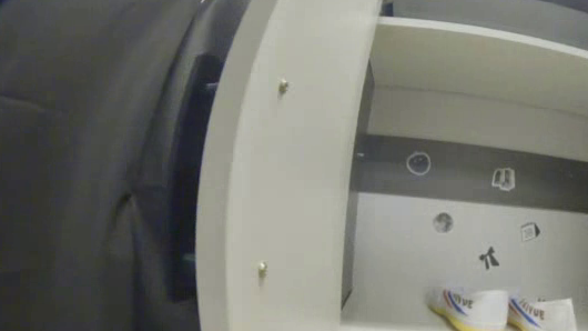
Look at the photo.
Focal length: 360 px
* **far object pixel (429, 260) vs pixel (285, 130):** Pixel (429, 260)
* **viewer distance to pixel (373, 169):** 0.72 meters
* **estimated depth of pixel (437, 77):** 0.63 meters
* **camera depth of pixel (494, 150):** 0.64 meters
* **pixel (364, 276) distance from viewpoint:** 0.70 meters
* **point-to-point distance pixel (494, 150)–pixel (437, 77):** 0.21 meters
